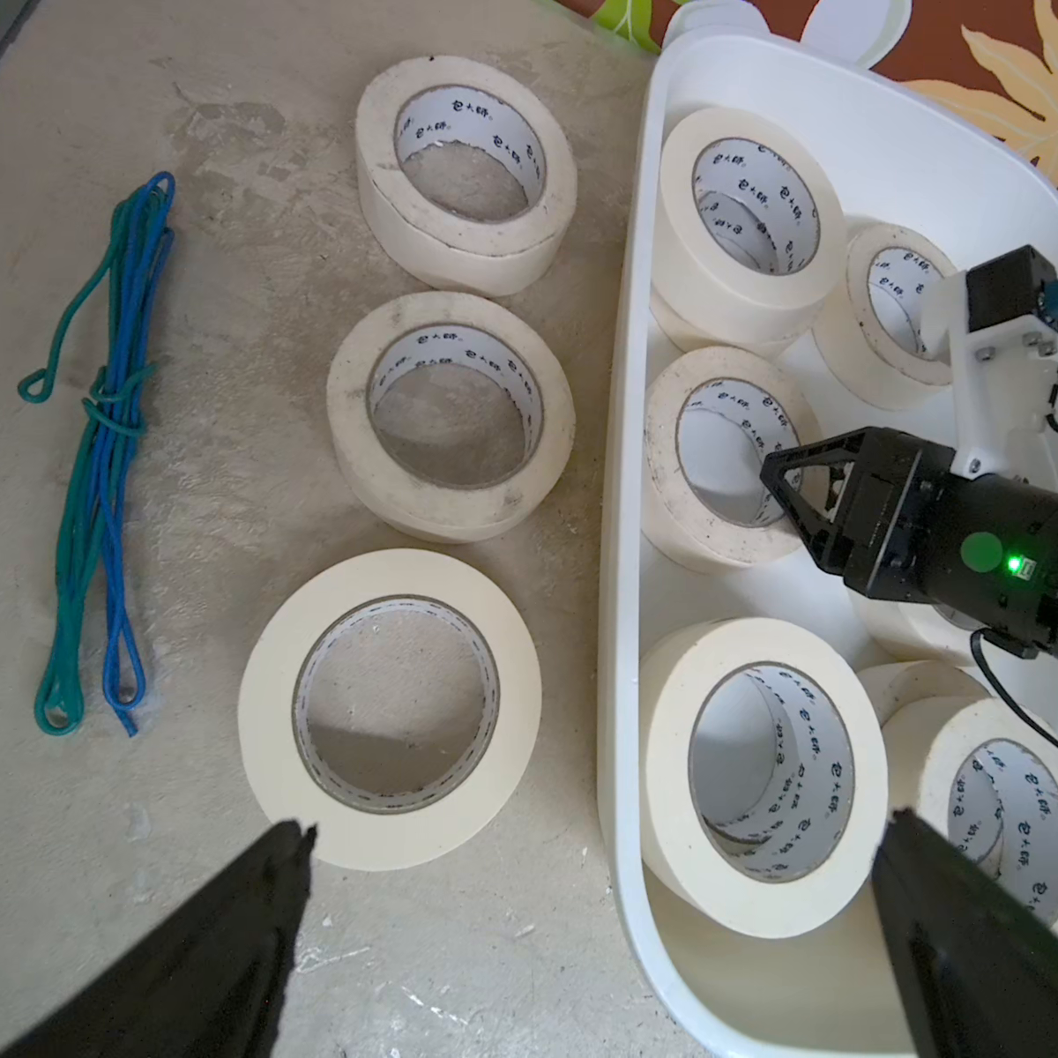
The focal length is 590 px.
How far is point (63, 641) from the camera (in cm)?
22.6
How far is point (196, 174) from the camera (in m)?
0.300
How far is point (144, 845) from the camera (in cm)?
23.2
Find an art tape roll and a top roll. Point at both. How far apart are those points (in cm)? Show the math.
Art tape roll: at (433, 100), depth ≈ 32.3 cm
Top roll: at (750, 233), depth ≈ 38.1 cm
Offset in the image plane ≈ 19.1 cm
Depth offset = 38.1 − 32.3 = 5.8 cm
Straight-line distance = √(offset in the image plane² + depth offset²) = √(19.1² + 5.8²) = 20.0 cm
